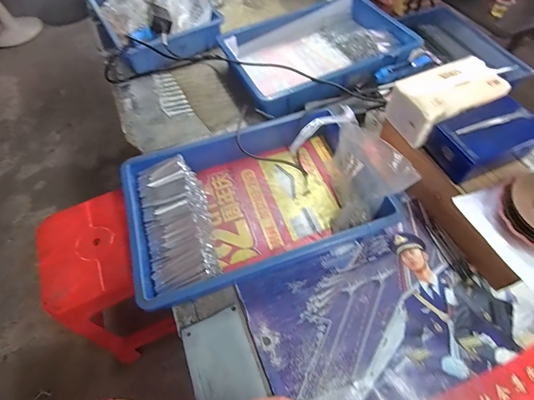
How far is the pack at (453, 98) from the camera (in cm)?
52.6
